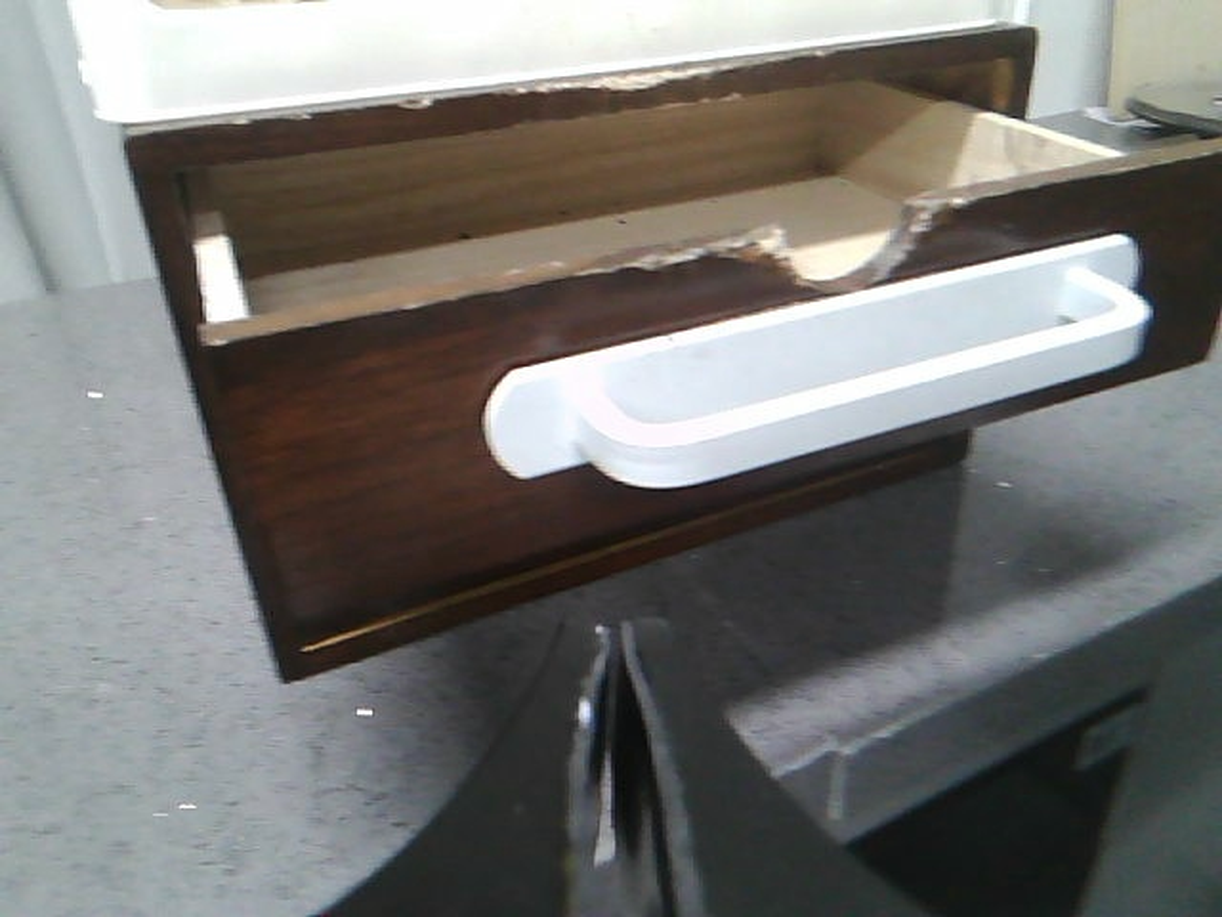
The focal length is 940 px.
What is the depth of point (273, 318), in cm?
20.5
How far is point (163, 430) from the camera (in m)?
0.56
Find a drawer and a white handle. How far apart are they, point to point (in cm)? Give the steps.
Drawer: at (524, 342), depth ≈ 22.4 cm
White handle: at (711, 402), depth ≈ 23.7 cm
Offset in the image plane ≈ 4.8 cm
Depth offset = 23.7 - 22.4 = 1.3 cm
Distance = √(offset in the image plane² + depth offset²) = √(4.8² + 1.3²) = 5.0 cm
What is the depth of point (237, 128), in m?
0.27
